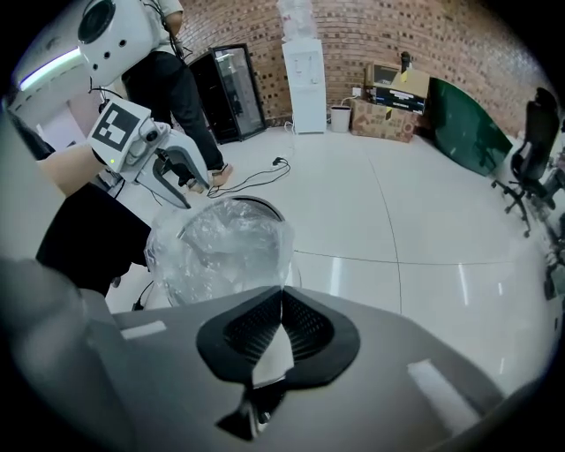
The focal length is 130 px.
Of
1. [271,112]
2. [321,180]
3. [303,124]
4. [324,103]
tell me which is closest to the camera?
[321,180]

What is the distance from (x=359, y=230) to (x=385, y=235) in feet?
0.362

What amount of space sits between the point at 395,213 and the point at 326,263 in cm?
41.7

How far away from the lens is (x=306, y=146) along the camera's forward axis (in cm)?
99.7

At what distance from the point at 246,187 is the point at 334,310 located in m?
0.811

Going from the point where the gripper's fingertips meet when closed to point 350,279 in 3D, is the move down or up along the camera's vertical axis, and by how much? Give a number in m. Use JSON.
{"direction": "down", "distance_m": 0.140}

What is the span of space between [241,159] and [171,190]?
103.6 centimetres

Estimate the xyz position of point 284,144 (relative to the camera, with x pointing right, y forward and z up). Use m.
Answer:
(0.017, 1.098, 0.695)

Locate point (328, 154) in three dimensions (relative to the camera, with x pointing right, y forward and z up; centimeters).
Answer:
(33.2, 87.5, 48.2)

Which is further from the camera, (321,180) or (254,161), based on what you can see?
(254,161)

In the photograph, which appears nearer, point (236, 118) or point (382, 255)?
point (382, 255)

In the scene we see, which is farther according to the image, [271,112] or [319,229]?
[271,112]

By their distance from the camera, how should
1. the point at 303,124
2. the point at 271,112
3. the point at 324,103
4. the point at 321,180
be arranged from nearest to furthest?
the point at 321,180 < the point at 324,103 < the point at 303,124 < the point at 271,112

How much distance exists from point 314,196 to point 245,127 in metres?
1.332

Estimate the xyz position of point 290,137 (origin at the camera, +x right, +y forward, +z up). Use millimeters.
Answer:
(72, 1195, 840)

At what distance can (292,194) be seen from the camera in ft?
2.236

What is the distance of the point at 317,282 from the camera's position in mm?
413

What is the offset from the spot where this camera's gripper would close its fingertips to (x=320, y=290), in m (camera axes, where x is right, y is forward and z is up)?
(0.128, 0.290, -0.169)

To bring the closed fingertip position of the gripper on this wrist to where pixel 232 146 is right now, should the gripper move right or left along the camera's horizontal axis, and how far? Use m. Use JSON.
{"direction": "left", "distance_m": 0.565}

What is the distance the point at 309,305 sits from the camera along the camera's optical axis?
0.074 metres

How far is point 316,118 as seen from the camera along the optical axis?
1.035 metres

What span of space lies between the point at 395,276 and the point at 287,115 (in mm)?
1867

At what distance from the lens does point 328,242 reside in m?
0.492

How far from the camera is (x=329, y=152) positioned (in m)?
0.898

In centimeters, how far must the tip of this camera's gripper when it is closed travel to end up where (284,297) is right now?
1.4

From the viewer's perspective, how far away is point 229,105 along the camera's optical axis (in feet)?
3.515

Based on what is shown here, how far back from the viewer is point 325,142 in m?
1.008
